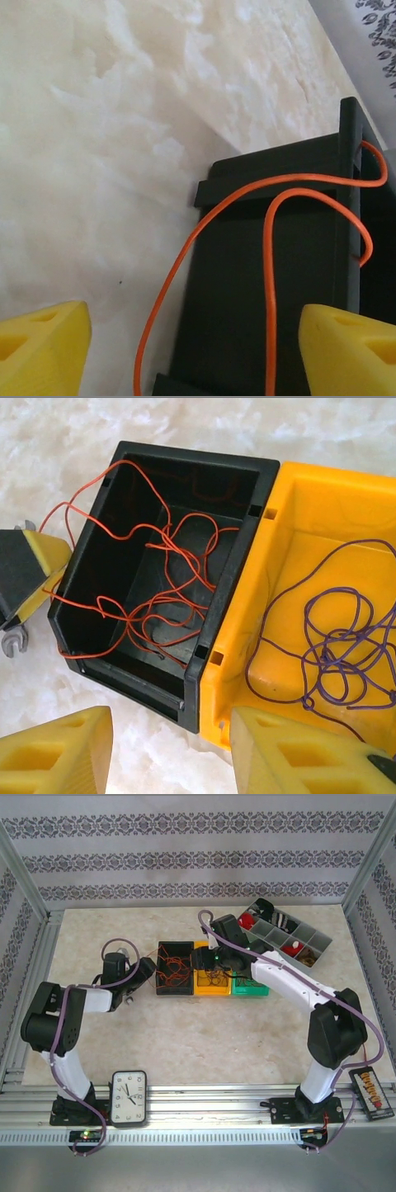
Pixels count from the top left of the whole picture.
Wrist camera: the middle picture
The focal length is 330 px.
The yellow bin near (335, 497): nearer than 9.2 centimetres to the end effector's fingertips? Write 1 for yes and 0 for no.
0
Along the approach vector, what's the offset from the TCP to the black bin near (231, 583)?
approx. 10.3 centimetres
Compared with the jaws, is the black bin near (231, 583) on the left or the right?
right
